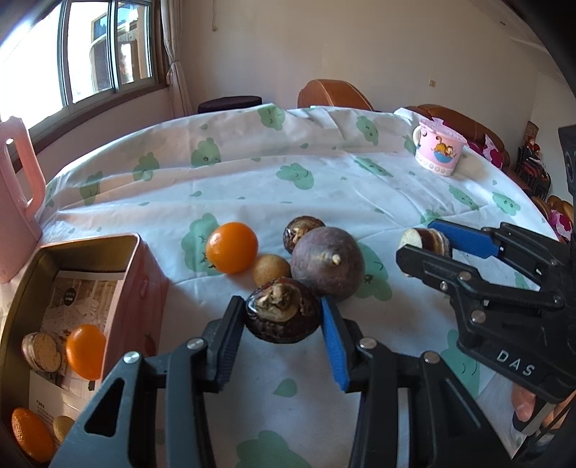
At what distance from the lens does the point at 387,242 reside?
18.4 centimetres

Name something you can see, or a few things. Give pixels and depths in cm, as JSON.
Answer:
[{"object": "tin", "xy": [135, 266], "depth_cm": 10.8}]

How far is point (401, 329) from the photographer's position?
0.128 metres

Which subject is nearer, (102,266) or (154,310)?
(154,310)

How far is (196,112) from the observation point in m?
1.895

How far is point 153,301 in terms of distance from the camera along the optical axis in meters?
0.123

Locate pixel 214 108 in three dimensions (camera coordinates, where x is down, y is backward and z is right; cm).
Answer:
(-116.6, -153.7, -56.8)

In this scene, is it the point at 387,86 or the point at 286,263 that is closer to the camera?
the point at 286,263

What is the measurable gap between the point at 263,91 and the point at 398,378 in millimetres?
2458

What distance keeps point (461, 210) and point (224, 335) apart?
1.097ft

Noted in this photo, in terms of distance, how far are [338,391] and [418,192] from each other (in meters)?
0.266

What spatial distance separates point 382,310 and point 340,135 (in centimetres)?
29.3

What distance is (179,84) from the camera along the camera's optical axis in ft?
4.874

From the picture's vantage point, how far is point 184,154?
0.899 ft

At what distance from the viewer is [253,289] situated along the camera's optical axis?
150 millimetres

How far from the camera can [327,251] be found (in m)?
0.119

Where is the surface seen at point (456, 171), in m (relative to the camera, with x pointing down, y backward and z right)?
(-0.152, -0.323, 0.355)

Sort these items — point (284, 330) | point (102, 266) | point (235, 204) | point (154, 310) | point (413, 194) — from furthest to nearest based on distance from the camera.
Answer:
point (413, 194), point (235, 204), point (102, 266), point (154, 310), point (284, 330)
